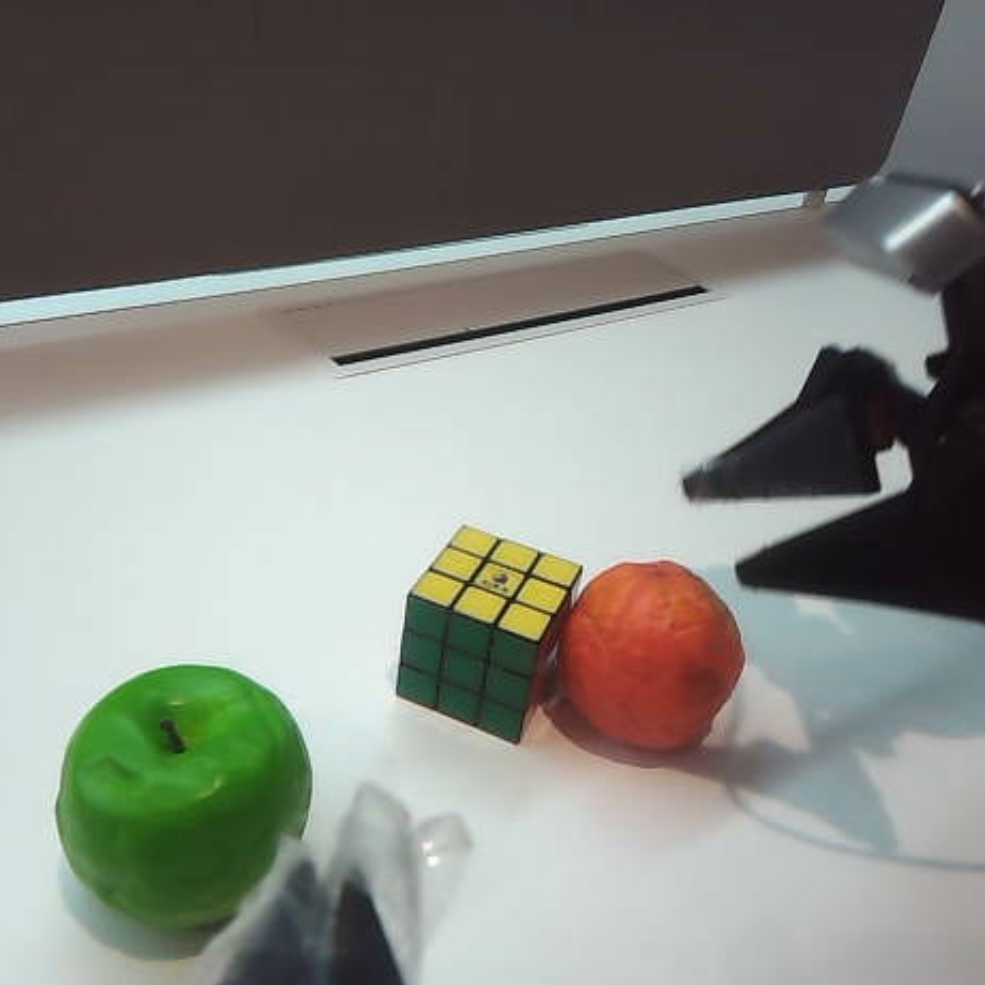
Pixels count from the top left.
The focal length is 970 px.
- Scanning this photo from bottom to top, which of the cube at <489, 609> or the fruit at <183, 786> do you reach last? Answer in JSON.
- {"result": "the cube"}
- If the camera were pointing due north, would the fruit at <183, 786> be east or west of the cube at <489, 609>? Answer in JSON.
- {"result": "west"}
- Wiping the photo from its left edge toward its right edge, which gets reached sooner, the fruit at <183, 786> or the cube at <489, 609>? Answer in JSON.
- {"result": "the fruit"}
